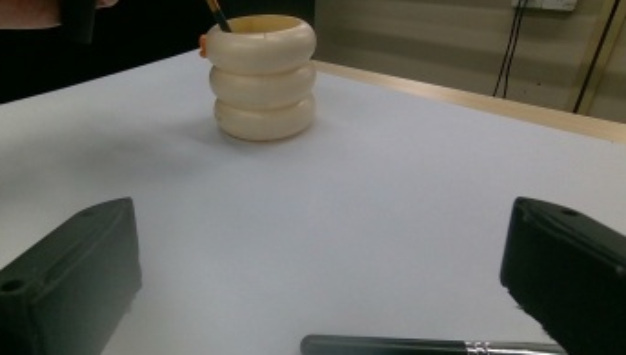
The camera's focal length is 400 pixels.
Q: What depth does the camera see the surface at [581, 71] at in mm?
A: 1303 mm.
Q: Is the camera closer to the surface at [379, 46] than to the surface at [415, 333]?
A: No.
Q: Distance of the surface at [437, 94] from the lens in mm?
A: 529 mm.
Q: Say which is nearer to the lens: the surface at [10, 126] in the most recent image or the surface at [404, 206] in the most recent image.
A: The surface at [404, 206] in the most recent image.
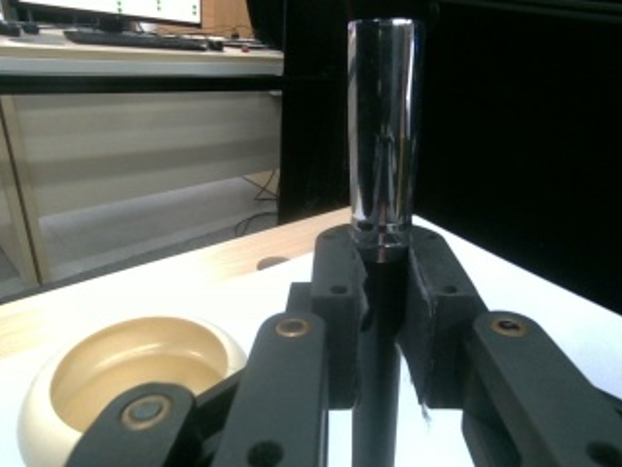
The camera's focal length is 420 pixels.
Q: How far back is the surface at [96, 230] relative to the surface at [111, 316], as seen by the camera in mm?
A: 1254 mm.
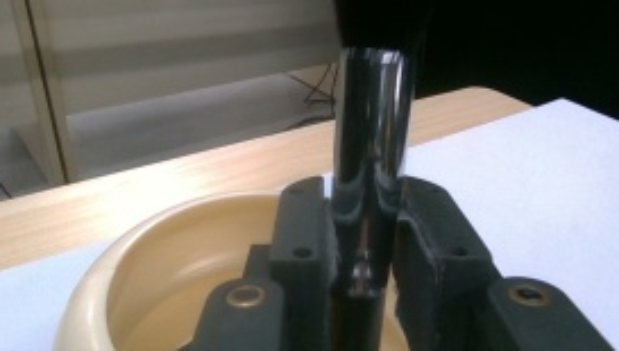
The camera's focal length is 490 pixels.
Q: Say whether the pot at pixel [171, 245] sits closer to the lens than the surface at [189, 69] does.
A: Yes.
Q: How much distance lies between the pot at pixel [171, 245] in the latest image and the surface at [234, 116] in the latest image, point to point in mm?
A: 1757 mm.
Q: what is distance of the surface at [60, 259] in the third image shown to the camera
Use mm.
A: 258 mm.
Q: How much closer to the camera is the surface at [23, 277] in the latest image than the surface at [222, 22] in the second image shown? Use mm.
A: 1717 mm.
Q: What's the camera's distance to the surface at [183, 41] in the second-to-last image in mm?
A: 1603 mm.
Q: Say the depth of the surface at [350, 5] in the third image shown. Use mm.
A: 78 mm.
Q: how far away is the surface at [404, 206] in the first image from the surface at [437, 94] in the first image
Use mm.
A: 289 mm.
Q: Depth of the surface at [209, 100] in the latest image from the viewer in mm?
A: 1870 mm.
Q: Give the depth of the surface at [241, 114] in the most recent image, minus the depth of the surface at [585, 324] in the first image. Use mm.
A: 1808 mm.
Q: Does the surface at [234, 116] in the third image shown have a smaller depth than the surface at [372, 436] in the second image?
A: No.
